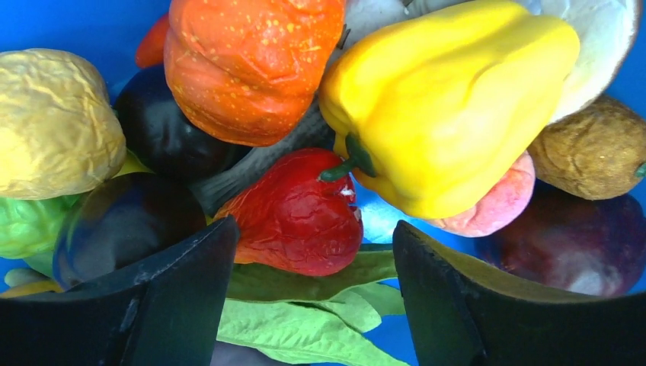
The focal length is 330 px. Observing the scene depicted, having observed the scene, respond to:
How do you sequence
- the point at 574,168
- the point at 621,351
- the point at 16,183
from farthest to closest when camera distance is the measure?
the point at 574,168, the point at 16,183, the point at 621,351

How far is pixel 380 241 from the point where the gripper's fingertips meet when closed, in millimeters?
81

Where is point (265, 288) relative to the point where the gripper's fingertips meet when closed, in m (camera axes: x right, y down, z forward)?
(-0.025, 0.034, 0.020)

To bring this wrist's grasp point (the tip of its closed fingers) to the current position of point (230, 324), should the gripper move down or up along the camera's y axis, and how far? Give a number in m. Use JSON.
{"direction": "down", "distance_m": 0.056}

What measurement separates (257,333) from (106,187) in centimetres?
10.8

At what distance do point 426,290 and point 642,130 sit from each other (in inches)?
4.95

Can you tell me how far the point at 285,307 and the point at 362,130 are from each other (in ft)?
0.365

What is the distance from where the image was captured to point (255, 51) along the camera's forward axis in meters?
0.090

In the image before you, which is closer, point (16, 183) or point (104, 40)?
point (16, 183)

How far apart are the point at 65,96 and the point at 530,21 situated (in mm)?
167

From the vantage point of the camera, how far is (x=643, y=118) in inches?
5.61

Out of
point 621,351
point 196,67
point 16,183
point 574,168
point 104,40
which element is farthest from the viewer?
point 104,40

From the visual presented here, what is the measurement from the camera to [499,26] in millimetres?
116

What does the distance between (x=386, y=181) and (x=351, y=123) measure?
0.087 feet

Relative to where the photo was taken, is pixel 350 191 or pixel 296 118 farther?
pixel 350 191

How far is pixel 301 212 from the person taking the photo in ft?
0.446

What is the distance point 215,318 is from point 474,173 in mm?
107

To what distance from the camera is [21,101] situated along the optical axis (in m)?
0.108

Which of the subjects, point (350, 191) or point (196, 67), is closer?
point (196, 67)

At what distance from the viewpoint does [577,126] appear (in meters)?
0.146

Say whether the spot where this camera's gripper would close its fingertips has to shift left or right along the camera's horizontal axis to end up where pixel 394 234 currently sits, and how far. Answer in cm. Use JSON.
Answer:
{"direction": "right", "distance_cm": 3.7}

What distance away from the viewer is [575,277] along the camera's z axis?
0.158 m

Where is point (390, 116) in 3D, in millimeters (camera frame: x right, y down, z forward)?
(23, -22, 103)

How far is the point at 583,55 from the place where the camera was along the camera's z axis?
0.123 meters

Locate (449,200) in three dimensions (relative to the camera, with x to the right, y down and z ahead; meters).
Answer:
(0.046, 0.005, 0.115)

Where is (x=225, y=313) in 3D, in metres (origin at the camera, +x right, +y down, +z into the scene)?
(-0.049, 0.067, 0.174)

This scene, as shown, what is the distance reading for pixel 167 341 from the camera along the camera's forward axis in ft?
0.284
